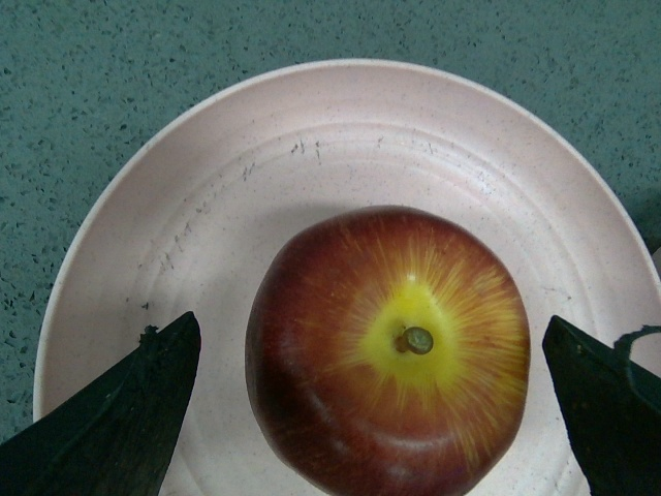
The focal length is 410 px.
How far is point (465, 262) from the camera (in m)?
0.10
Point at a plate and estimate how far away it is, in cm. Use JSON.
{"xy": [306, 144], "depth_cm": 16.6}
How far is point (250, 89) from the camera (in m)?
0.15
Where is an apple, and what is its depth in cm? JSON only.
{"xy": [388, 338], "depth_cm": 9.1}
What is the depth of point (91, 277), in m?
0.13
